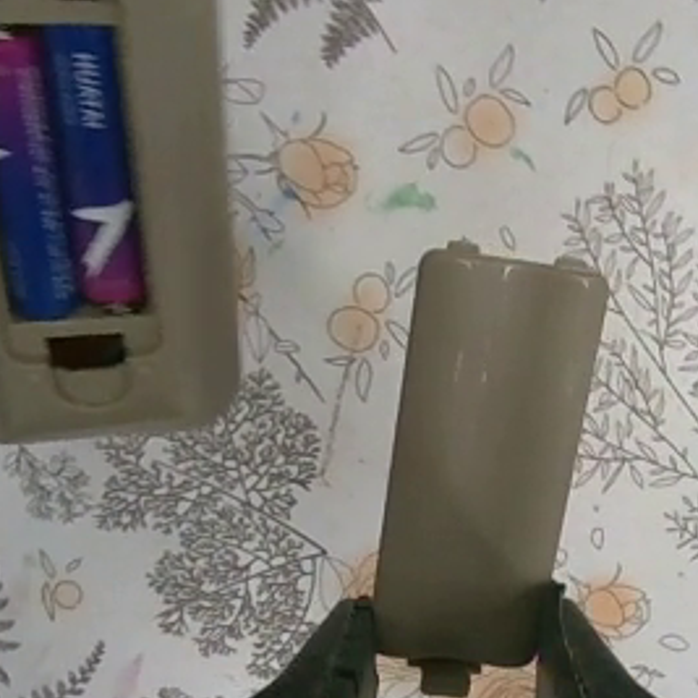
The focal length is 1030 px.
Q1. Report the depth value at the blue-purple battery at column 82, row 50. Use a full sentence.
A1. The distance between the lens and the blue-purple battery at column 82, row 50 is 13.5 cm.

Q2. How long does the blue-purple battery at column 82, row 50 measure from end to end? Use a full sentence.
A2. The span of the blue-purple battery at column 82, row 50 along its longest direction is 4.1 cm.

